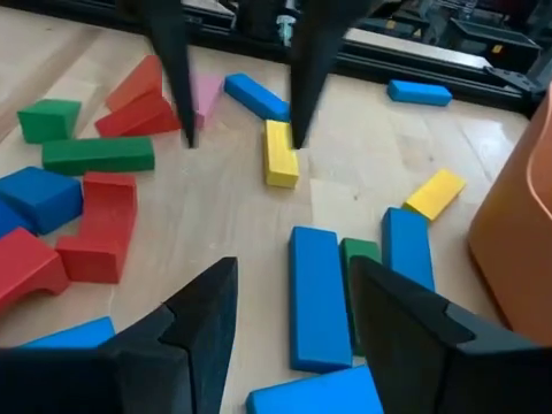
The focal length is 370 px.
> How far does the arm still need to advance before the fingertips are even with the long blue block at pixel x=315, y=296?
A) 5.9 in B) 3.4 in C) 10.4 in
B) 3.4 in
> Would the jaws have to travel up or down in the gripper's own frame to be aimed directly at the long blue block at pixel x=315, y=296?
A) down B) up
A) down
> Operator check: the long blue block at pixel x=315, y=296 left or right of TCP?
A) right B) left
A) right
